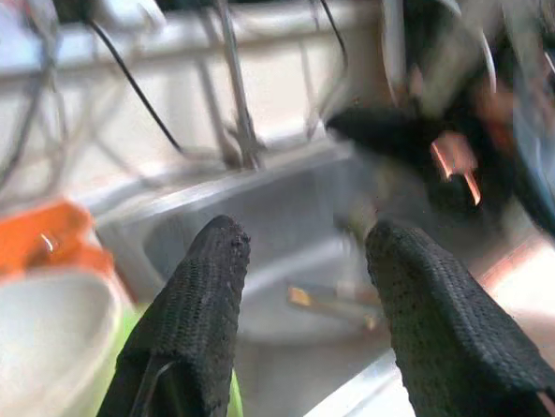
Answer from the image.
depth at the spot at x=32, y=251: 0.387 metres
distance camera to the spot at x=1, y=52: 0.446 metres
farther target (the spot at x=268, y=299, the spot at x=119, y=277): the spot at x=268, y=299
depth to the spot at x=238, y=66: 0.582 metres
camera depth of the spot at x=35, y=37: 0.459 metres
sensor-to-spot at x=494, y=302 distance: 0.066 metres
